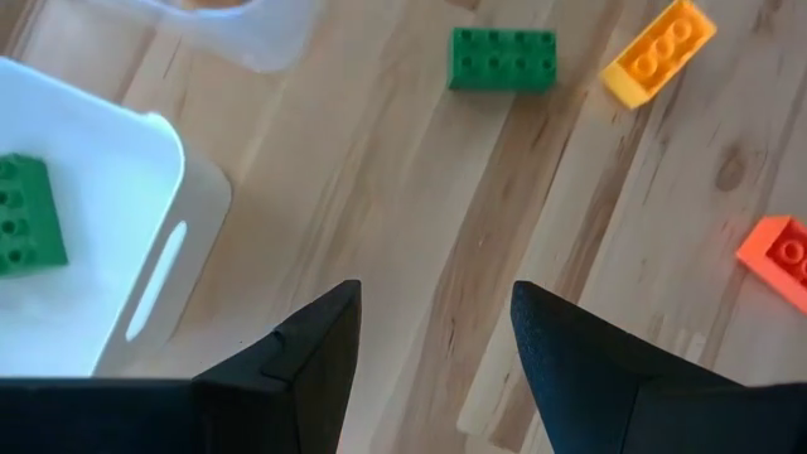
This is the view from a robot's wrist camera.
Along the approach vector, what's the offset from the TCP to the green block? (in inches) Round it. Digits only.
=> 5
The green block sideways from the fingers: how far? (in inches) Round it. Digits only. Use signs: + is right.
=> -9
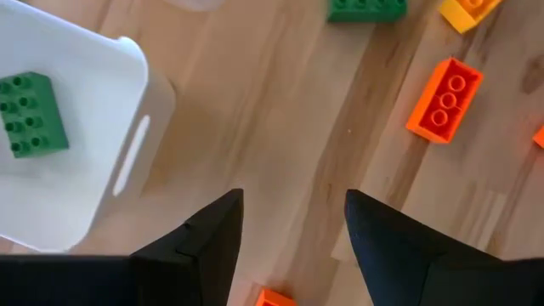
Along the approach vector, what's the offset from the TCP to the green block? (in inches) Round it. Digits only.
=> 4
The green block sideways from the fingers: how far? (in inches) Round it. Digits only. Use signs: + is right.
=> -8
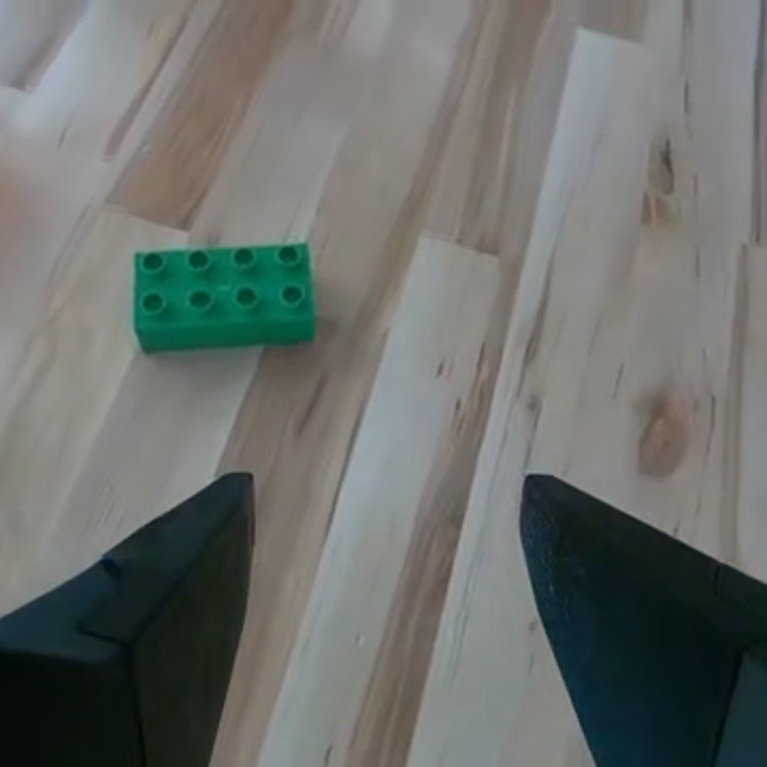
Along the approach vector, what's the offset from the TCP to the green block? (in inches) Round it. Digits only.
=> 6
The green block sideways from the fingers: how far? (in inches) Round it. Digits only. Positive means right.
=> -2
